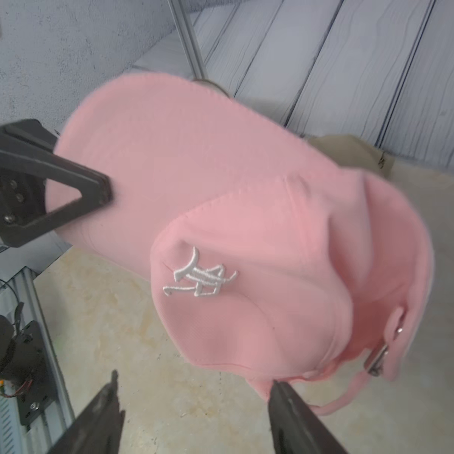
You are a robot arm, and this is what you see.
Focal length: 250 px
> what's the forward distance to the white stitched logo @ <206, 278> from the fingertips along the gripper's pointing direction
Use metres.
0.067
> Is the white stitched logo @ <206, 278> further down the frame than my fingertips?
no
